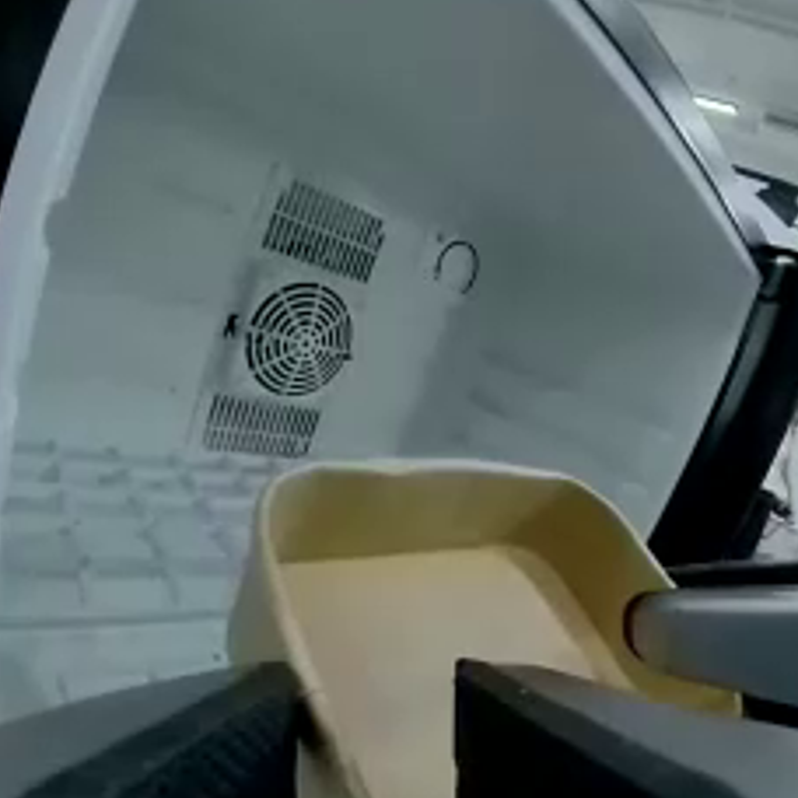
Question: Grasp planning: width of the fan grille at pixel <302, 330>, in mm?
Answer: 76 millimetres or so.

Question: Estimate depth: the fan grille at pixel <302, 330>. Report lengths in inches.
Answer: Its depth is about 13.7 inches.

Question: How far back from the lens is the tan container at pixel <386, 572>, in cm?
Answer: That's 16.4 centimetres.

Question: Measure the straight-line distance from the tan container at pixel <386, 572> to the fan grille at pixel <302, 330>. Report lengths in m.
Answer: Around 0.218 metres.

